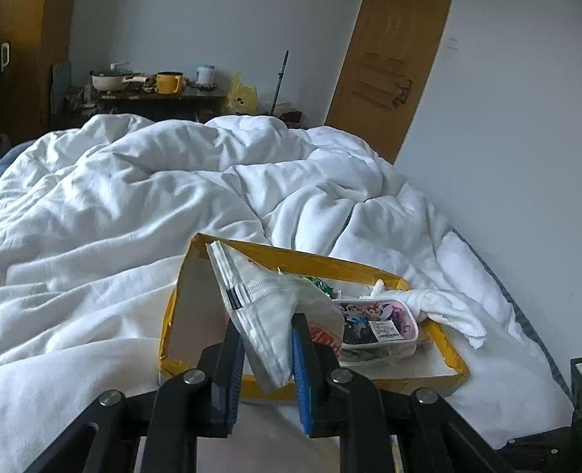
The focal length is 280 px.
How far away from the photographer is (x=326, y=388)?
7.4cm

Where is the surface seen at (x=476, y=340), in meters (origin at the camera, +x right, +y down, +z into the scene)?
(0.197, 0.105, 0.232)

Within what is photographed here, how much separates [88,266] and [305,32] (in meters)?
2.469

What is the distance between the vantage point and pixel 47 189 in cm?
35.0

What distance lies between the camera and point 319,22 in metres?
1.896

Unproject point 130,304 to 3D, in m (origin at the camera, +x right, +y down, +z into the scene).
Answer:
(-0.140, 0.059, 0.212)

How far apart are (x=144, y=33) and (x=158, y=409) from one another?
2388 mm

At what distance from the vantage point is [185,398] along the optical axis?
62mm

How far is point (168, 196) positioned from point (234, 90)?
156.0 cm

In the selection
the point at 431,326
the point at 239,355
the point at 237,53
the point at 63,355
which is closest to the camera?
the point at 239,355

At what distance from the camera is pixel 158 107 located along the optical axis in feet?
5.038

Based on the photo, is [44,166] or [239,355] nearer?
[239,355]

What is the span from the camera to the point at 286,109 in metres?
2.324

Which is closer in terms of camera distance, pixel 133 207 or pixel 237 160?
pixel 133 207

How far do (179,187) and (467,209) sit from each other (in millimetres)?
1418

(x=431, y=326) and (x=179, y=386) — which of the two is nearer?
(x=179, y=386)

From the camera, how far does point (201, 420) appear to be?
0.197 ft

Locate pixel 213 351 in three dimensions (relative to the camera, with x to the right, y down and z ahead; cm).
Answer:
(-2.6, 3.9, 8.8)

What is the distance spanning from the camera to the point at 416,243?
0.599 m

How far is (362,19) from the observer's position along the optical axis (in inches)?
73.40

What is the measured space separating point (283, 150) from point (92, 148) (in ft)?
1.459

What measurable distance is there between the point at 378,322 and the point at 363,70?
7.601 ft

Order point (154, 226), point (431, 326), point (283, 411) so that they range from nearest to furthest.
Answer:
point (283, 411)
point (431, 326)
point (154, 226)
